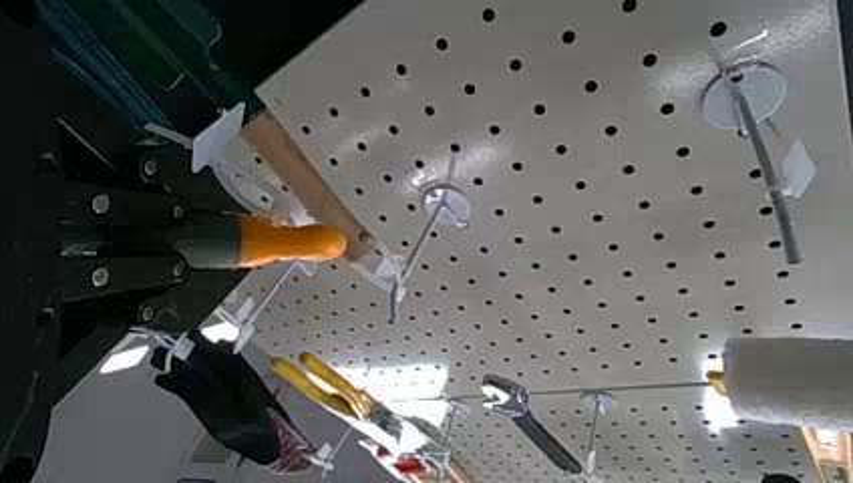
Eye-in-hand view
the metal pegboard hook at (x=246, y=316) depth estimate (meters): 0.352
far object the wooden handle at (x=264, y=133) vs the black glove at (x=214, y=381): black glove
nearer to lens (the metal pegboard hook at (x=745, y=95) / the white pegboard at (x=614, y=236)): metal pegboard hook
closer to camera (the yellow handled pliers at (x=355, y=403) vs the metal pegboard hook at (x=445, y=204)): metal pegboard hook
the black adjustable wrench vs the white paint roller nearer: white paint roller
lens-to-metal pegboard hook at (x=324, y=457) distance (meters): 0.583
